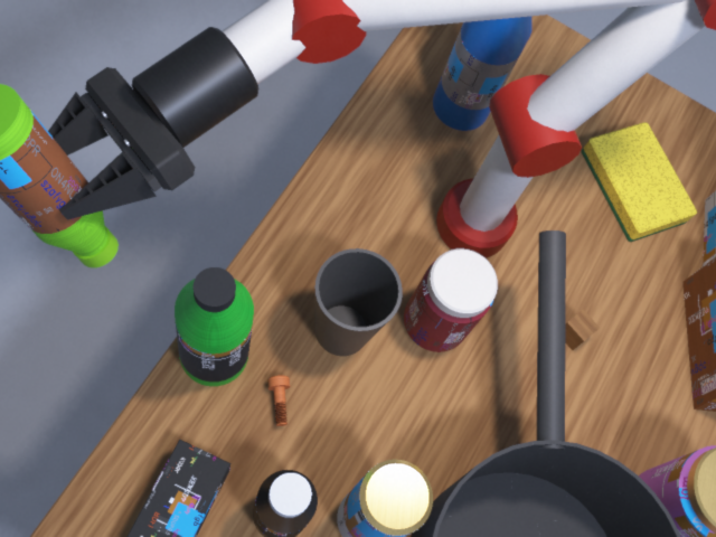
the sponge at (638, 181)–the jar at (450, 300) distance	0.288m
distance point (458, 20) to the cup at (354, 300)	0.291m
measured depth of the sponge at (638, 181)	0.895m
distance camera to point (40, 21)	1.651m
